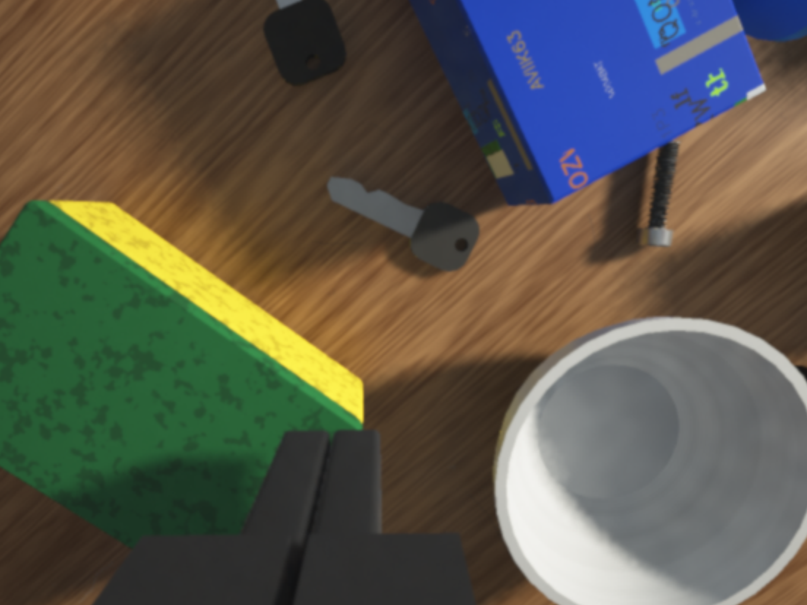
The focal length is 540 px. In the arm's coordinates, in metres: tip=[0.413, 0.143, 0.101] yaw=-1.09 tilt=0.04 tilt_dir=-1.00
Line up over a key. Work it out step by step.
Key: at (414, 222)
Going straight down, the gripper lands at: (336, 452)
Gap right in the image ≈ 0.022 m
Gap up in the image ≈ 0.055 m
Image right, in the arm's axes = (cos(yaw), sin(yaw)) = (cos(-1.09), sin(-1.09)) = (0.462, -0.887)
Image up, in the arm's axes = (-sin(yaw), cos(yaw)) = (0.887, 0.462)
Move = gap right * image right + gap up * image up = 0.022 * (0.462, -0.887) + 0.055 * (0.887, 0.462) = (0.059, 0.006) m
Target = tip + move = (0.413, 0.143) + (0.059, 0.006) = (0.472, 0.149) m
Distance to move = sqrt(0.059^2 + 0.006^2) = 0.059 m
Lined up before moving (within 0.02 m)? 0.059 >= 0.02, so no
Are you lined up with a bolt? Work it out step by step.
Bolt: at (660, 198)
Going straight down, the gripper lands at: (336, 452)
Gap right in the image ≈ 0.092 m
Gap up in the image ≈ 0.060 m
Image right, in the arm's axes = (cos(yaw), sin(yaw)) = (cos(-1.09), sin(-1.09)) = (0.462, -0.887)
Image up, in the arm's axes = (-sin(yaw), cos(yaw)) = (0.887, 0.462)
Move = gap right * image right + gap up * image up = 0.092 * (0.462, -0.887) + 0.060 * (0.887, 0.462) = (0.096, -0.054) m
Target = tip + move = (0.413, 0.143) + (0.096, -0.054) = (0.509, 0.089) m
Distance to move = sqrt(0.096^2 + (-0.054)^2) = 0.110 m
Lined up (within 0.02 m)? 0.110 >= 0.02, so no
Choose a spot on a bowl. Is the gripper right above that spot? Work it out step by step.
Bowl: at (660, 471)
Going straight down, the gripper lands at: (336, 452)
Gap right in the image ≈ 0.101 m
Gap up in the image ≈ -0.025 m
Image right, in the arm's axes = (cos(yaw), sin(yaw)) = (cos(-1.09), sin(-1.09)) = (0.462, -0.887)
Image up, in the arm's axes = (-sin(yaw), cos(yaw)) = (0.887, 0.462)
Move = gap right * image right + gap up * image up = 0.101 * (0.462, -0.887) + (-0.025) * (0.887, 0.462) = (0.024, -0.101) m
Target = tip + move = (0.413, 0.143) + (0.024, -0.101) = (0.437, 0.042) m
Distance to move = sqrt(0.024^2 + (-0.101)^2) = 0.104 m
Lined up (within 0.02 m)? 0.104 >= 0.02, so no
